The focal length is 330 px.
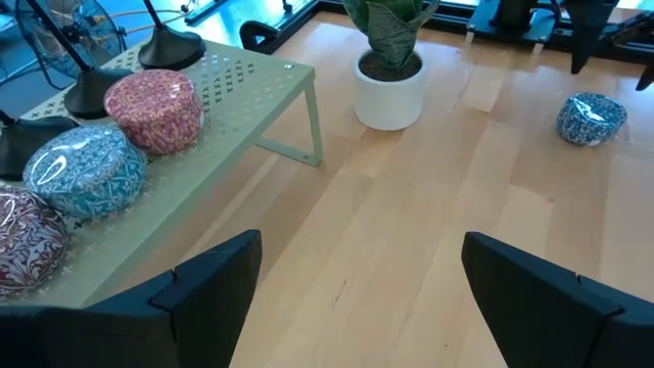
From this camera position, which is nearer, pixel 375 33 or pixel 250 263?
pixel 250 263

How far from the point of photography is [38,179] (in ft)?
0.646

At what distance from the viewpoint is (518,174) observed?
0.387 meters

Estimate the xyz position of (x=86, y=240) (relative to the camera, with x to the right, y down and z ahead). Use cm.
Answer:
(-15.8, 3.4, 21.2)

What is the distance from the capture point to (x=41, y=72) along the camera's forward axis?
2.301 meters

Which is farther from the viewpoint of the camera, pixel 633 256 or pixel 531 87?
pixel 531 87

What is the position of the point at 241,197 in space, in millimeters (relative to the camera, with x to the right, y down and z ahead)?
(-107, 13, 401)

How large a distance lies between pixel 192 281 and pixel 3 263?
0.174 meters

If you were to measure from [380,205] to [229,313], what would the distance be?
12.02 inches

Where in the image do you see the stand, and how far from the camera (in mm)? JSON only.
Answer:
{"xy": [237, 115], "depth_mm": 281}

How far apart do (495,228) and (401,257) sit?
0.106 meters

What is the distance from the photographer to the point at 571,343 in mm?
64

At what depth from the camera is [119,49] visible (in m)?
2.058

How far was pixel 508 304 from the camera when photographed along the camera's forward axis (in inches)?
3.25

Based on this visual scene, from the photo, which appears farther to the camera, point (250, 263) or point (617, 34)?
point (617, 34)

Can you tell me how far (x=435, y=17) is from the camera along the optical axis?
0.596 metres

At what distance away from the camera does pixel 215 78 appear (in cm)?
31.8

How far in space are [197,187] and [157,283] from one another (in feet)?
0.580
